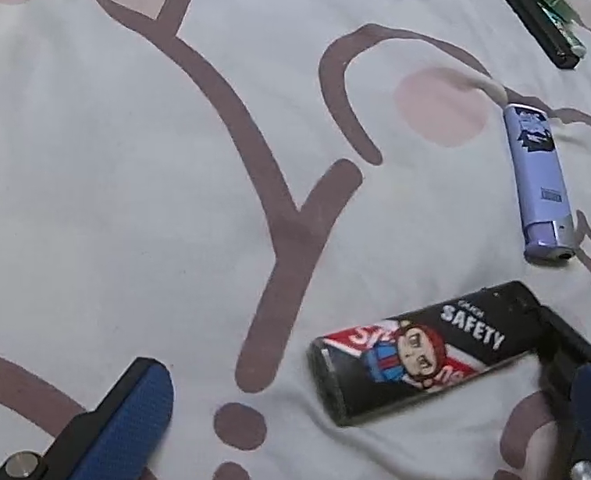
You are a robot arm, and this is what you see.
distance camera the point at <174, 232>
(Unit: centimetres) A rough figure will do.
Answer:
Close to 14 centimetres.
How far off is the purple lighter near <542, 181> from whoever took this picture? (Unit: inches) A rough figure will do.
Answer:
Roughly 7 inches.
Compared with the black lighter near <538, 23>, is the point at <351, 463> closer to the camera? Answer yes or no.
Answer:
yes
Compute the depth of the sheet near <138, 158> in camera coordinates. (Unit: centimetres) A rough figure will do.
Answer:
The sheet near <138, 158> sits about 15 centimetres away.
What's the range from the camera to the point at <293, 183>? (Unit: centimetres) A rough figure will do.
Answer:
Its depth is about 16 centimetres.
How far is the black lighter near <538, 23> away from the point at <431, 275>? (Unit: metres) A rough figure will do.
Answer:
It comes to 0.21 metres.
